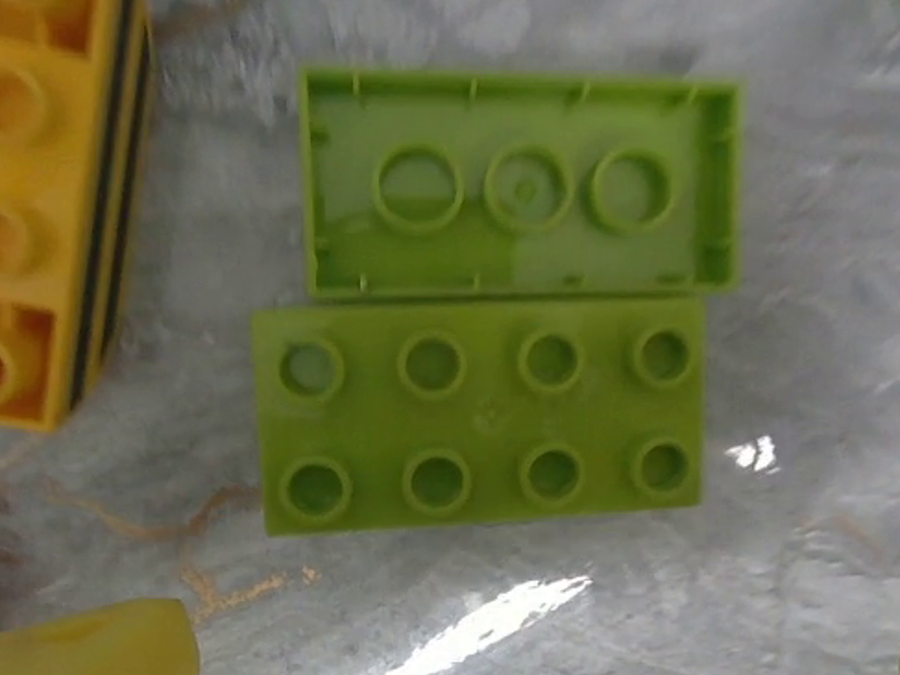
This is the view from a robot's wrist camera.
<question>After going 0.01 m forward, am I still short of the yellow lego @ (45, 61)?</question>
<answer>Yes</answer>
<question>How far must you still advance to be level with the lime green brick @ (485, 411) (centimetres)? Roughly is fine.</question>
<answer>2 cm</answer>
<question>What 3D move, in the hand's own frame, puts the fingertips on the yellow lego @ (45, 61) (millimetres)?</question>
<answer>Left by 61 mm; up by 68 mm; forward by 25 mm</answer>
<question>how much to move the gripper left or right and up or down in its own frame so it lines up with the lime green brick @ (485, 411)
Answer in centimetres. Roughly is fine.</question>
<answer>Left by 1 cm; up by 2 cm</answer>
